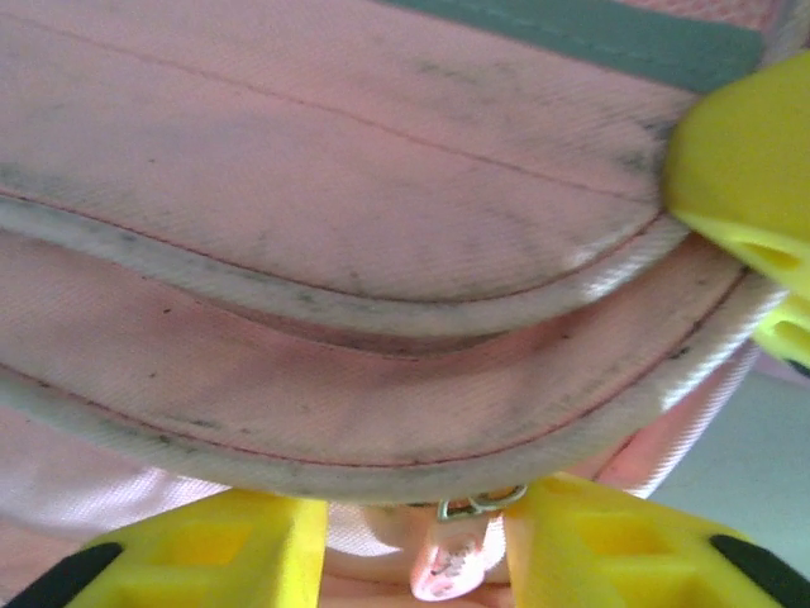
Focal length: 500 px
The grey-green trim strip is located 83 mm from the end effector's fingertips.
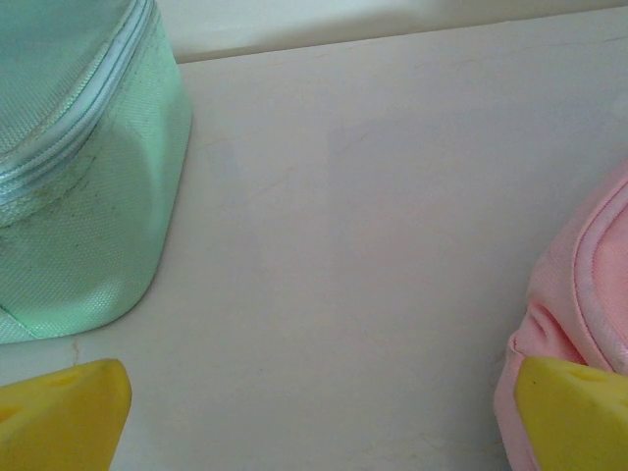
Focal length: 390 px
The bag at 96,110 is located 144 mm from the end effector's fingertips.
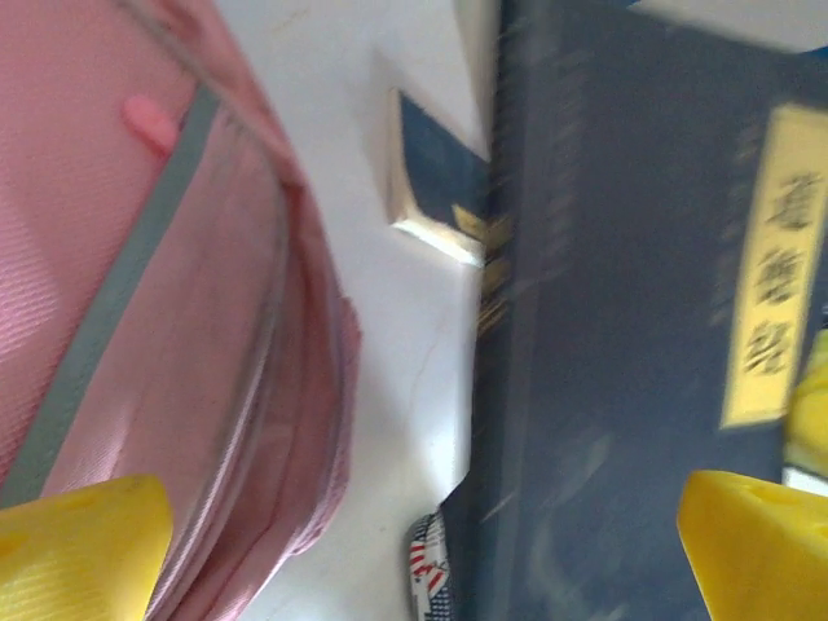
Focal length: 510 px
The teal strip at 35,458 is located 114 mm from the end effector's fingertips.
